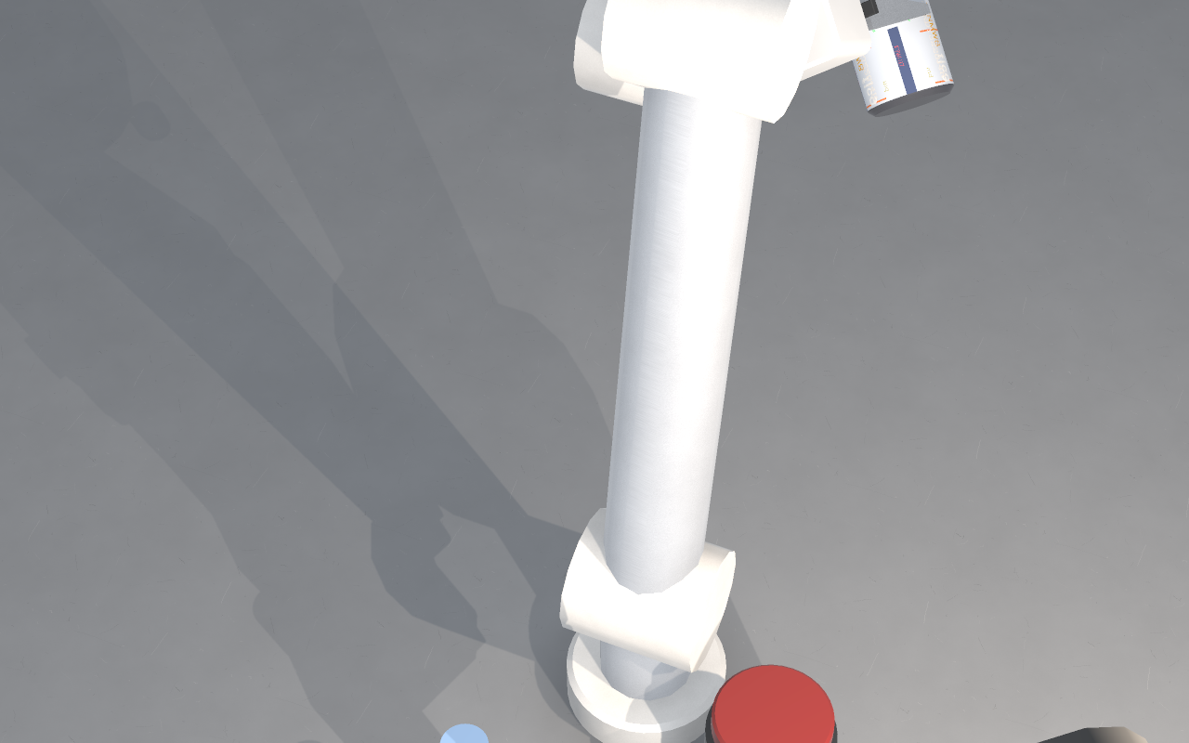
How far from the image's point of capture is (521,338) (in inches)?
63.64

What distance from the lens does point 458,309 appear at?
163.7 centimetres

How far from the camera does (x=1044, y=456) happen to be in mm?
1536

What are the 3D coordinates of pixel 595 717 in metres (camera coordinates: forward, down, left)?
(1.354, 0.230, -0.001)

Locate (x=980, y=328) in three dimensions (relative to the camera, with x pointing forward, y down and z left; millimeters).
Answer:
(1622, -34, -307)

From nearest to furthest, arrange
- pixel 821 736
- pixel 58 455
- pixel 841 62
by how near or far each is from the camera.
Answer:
pixel 821 736 < pixel 841 62 < pixel 58 455

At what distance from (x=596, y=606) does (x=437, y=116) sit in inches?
25.24

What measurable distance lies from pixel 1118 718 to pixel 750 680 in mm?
287

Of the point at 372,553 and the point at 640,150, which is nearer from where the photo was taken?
the point at 640,150

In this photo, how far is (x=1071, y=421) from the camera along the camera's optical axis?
1.559 m

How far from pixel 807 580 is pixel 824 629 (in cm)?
4.3

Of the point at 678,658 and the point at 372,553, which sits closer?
the point at 678,658

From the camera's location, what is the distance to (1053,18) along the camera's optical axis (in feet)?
6.144

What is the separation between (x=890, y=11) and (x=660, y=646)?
18.94 inches

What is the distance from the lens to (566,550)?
1.481 metres

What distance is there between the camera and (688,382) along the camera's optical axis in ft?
3.807

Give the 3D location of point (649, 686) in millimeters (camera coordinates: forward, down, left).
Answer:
(1344, 208, -36)

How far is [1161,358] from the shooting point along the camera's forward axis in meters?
1.601

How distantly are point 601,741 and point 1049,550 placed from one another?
14.27 inches

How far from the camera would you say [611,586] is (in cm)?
127.9

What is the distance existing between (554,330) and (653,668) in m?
0.378

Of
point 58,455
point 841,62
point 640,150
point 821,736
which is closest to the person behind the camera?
point 640,150

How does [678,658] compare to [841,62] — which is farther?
[841,62]
